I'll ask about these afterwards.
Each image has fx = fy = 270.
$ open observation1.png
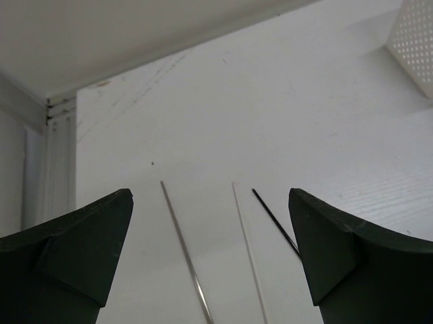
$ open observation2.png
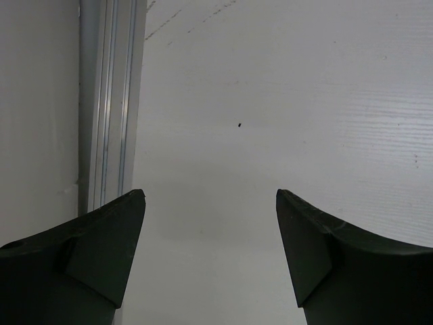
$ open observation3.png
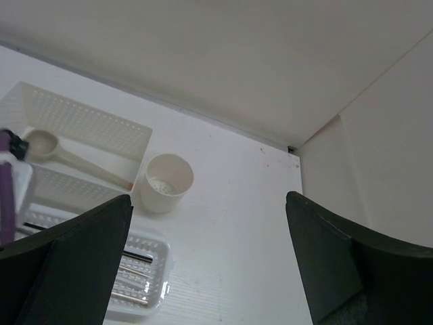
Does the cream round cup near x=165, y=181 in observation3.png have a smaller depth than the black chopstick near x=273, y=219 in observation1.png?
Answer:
no
